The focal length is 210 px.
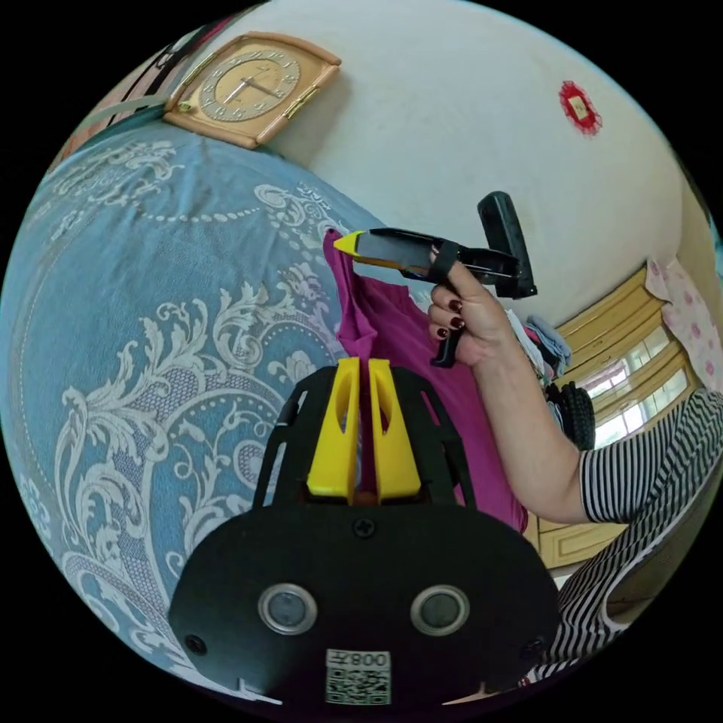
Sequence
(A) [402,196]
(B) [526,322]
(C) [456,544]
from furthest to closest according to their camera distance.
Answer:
(B) [526,322] > (A) [402,196] > (C) [456,544]

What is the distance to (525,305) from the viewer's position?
184.2 cm

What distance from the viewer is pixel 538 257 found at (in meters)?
1.301

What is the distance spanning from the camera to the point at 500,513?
0.575m

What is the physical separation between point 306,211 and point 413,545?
2.695ft

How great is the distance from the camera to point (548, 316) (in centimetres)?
203.2

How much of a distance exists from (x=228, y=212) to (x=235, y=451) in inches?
20.20

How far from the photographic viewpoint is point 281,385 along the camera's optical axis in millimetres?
295

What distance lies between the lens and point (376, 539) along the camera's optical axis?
4.5 cm

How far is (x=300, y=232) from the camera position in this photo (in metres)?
0.505

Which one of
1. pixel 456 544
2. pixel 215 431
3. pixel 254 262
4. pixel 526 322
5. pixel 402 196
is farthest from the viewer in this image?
pixel 526 322

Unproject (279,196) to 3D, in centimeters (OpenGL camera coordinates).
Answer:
(-27.7, 55.1, -51.5)

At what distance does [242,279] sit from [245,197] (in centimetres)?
34.2

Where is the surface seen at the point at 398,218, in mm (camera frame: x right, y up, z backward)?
(200, 908, -1093)

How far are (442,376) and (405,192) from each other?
41.65 inches

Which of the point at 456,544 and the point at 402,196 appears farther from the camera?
the point at 402,196

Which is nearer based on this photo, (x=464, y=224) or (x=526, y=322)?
(x=464, y=224)

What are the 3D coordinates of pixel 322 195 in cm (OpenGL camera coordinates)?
(-18.2, 74.2, -72.2)

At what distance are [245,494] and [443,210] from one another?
1530 mm

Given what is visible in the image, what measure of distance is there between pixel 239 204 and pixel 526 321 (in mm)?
2859

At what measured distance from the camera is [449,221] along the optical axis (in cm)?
110.9

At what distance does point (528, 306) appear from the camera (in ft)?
6.076

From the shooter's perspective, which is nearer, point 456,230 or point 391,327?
point 391,327
